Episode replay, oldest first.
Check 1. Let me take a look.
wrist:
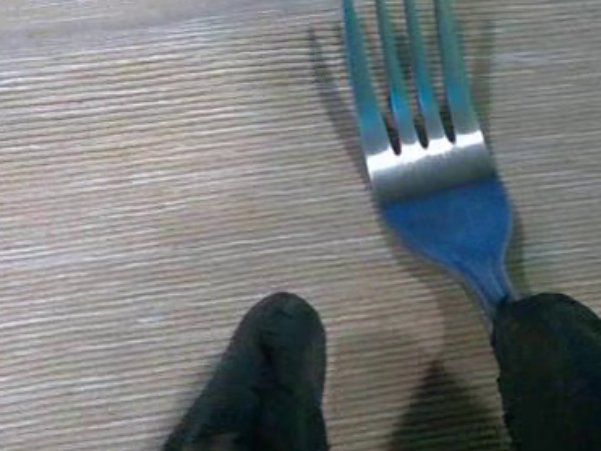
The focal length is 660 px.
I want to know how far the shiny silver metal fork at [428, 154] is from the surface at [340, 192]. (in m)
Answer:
0.020 metres.
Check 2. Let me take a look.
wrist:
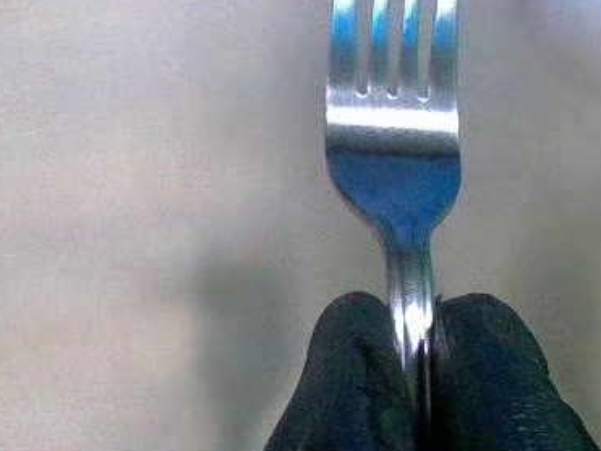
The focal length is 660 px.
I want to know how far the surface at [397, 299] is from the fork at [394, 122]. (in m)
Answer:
0.038 metres.
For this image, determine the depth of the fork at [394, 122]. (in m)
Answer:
0.122 metres.
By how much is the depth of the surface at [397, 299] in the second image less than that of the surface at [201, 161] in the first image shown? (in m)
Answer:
0.048 metres.
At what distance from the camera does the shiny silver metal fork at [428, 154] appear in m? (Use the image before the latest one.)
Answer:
0.136 metres.
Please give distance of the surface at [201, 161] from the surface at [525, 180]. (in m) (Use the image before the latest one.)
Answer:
0.070 metres.
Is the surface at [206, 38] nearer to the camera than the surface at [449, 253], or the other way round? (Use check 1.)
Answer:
The surface at [449, 253].
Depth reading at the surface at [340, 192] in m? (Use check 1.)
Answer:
0.140 metres.
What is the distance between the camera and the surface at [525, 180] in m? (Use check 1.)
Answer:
0.137 metres.
